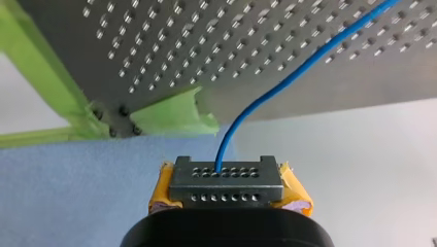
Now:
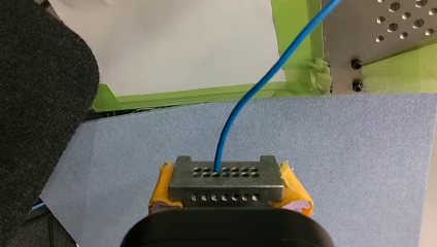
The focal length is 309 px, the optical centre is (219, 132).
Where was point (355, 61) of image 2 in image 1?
[122, 108]
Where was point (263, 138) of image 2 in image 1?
[78, 180]
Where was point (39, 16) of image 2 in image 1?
out of view
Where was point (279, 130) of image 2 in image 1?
[93, 170]
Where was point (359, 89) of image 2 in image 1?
[138, 133]
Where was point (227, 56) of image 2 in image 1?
out of view
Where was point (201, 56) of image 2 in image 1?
out of view
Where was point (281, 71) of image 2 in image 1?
[61, 118]
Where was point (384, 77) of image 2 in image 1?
[153, 123]
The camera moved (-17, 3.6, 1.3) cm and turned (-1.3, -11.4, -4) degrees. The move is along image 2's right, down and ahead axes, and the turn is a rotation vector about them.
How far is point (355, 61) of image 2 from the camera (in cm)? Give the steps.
Match in image 1: (122, 108)
Lens distortion: small
Corrected for the turn = (122, 108) rotated by (1.3, 11.4, 4) degrees = (188, 98)
Parallax in x = 188 - 355 = -167 px
Pixels from centre = 188 - 219 = -31 px
Depth = (focal length * move right - pixels from centre * move ahead) / parallax = (309 * (-17) - (-31) * 1.3) / (-167) = (-5253 - (-40.3)) / (-167) = -5212.7 / (-167) = 31.2 cm
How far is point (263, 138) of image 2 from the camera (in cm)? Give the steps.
Match in image 1: (78, 180)
Lens distortion: small
Corrected for the turn = (78, 180) rotated by (1.3, 11.4, 4) degrees = (145, 163)
Parallax in x = 145 - 263 = -118 px
Pixels from centre = 145 - 219 = -74 px
Depth = (focal length * move right - pixels from centre * move ahead) / parallax = (309 * (-17) - (-74) * 1.3) / (-118) = (-5253 - (-96.2)) / (-118) = -5156.8 / (-118) = 43.7 cm
